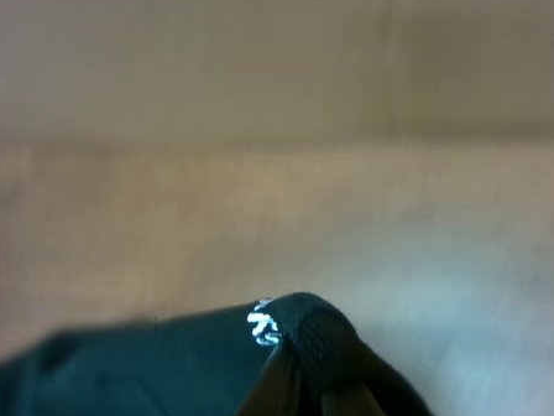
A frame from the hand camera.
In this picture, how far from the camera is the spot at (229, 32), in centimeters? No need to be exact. 25 cm
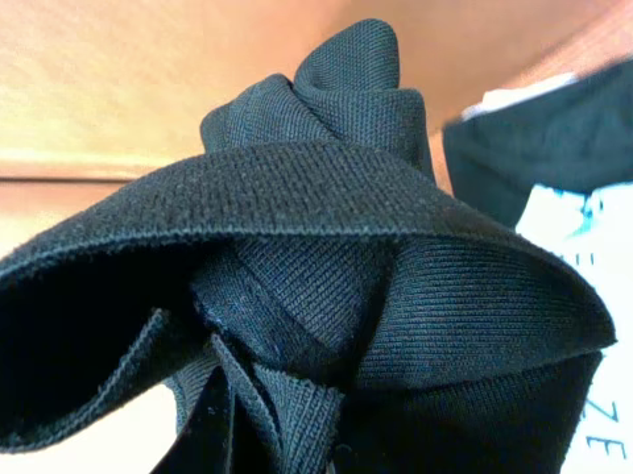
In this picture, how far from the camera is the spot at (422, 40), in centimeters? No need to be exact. 31 cm
